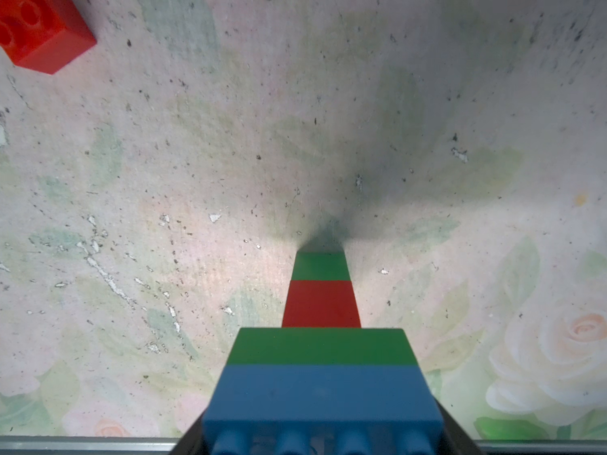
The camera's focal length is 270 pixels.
- Please estimate how far the red brick at (x=322, y=304) lies ahead of the gripper tips along its pointing axis.
- Approx. 0.038 meters.
- How far are you from the wide green brick at (x=322, y=346)? Measure from the fingertips.
- Approx. 0.025 meters.
- How far is the small green brick at (x=321, y=266) from me, looking through this camera?
- Approx. 0.158 meters.
- Horizontal and vertical move so the jaws point at the red brick at (x=322, y=304)?
- Right 0.002 meters, then up 0.012 meters.
- What translation, sideways and vertical only, points the jaws at the small green brick at (x=321, y=266)?
- Right 0.002 meters, then up 0.009 meters.
- I need the distance between the fingertips and the top blue brick at (x=322, y=394).
- Approx. 0.030 meters.
